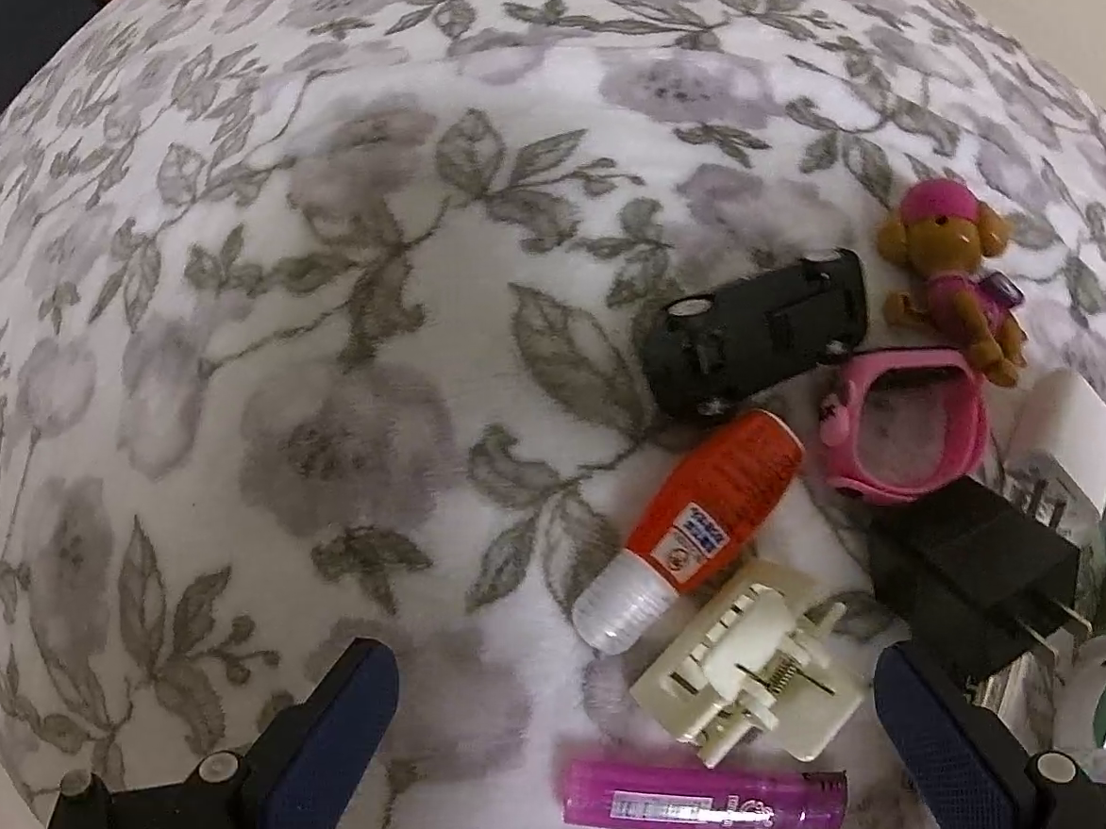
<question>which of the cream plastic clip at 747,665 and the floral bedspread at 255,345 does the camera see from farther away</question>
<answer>the floral bedspread</answer>
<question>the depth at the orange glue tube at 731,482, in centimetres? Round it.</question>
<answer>15 centimetres</answer>
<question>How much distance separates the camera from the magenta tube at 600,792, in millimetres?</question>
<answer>137 millimetres</answer>
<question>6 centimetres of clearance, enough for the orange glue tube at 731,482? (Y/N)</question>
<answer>Y</answer>
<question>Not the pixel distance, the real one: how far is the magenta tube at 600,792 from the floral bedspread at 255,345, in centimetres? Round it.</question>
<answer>18 centimetres</answer>
